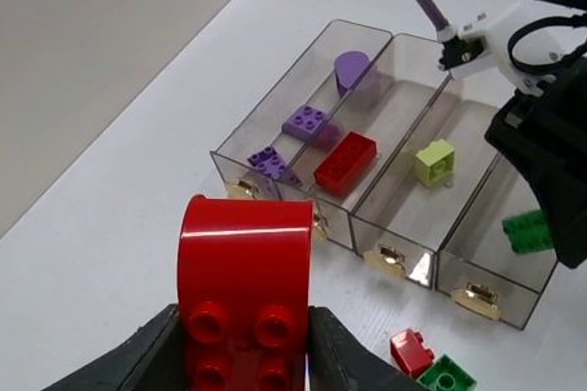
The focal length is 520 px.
Input: Turning the image 90 degrees clockwise, in which half would the yellow-green brick at (436, 159) land, bottom or top?
Output: bottom
Input: Starting above the yellow-green brick at (436, 159), does the gripper need to move right in the image to reach the purple brick at (306, 119)?
Output: no
